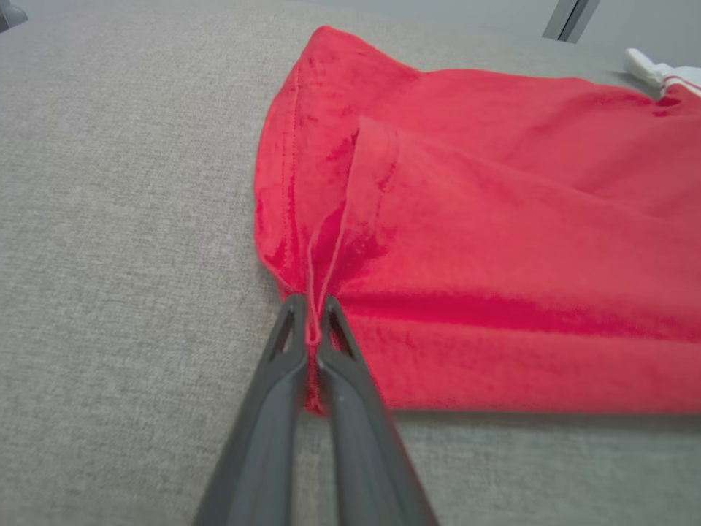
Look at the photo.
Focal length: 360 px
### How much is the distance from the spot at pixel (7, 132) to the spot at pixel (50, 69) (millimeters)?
72 mm

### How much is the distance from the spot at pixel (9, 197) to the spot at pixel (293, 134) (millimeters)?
123 mm

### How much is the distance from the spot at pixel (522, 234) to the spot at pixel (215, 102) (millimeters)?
163 mm

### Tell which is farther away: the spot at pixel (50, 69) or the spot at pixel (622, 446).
the spot at pixel (50, 69)

